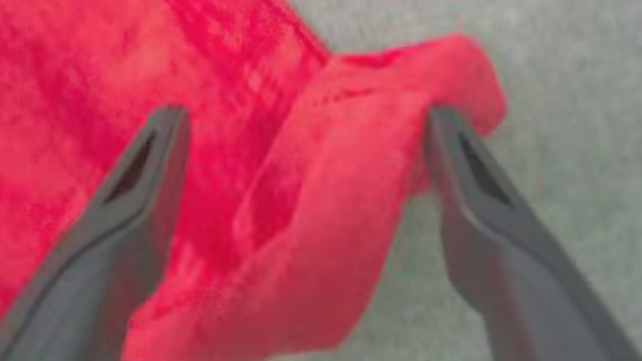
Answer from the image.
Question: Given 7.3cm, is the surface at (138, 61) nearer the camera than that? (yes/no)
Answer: no

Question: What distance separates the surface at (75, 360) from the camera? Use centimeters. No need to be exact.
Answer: 7

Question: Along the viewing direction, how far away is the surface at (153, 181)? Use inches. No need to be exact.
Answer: 3

